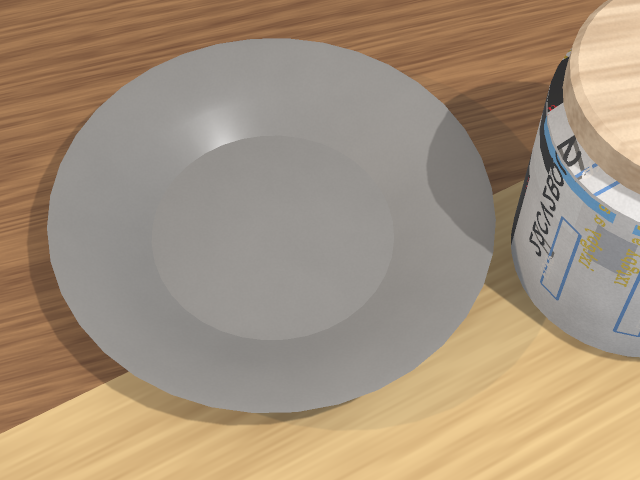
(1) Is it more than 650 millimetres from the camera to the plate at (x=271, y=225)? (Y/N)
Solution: N
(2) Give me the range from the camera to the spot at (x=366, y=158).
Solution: about 440 millimetres
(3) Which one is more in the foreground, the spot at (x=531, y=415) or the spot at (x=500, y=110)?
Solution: the spot at (x=531, y=415)
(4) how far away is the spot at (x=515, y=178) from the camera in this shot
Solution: about 444 millimetres
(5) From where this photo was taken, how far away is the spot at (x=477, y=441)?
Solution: about 390 millimetres
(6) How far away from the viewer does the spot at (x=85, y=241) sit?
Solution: about 409 millimetres
